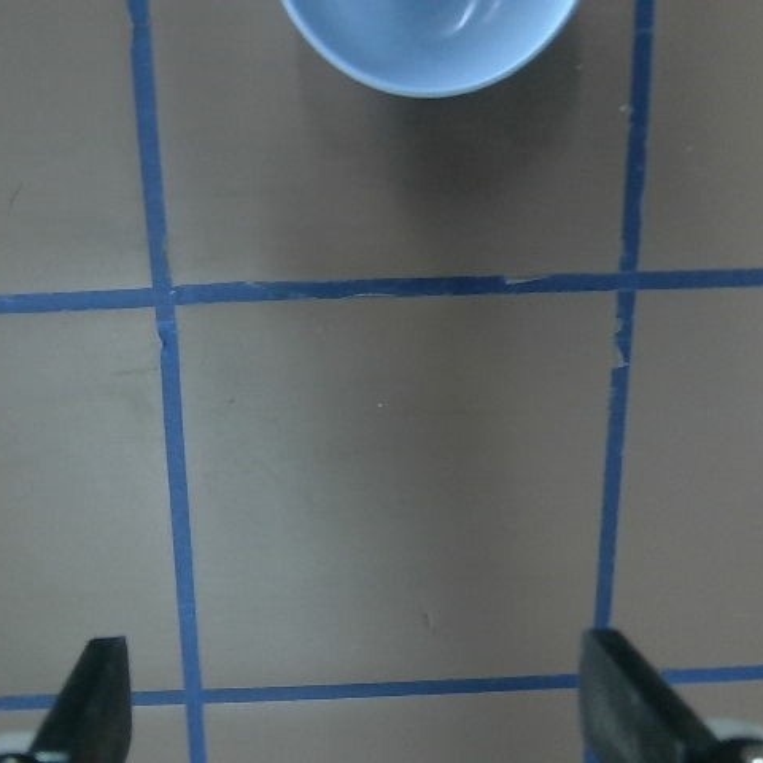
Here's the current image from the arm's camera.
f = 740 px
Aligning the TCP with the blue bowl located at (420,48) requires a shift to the right.
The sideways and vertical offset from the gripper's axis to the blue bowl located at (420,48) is 1.8 inches right and 7.6 inches up.
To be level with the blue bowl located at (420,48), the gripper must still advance 8.3 inches.
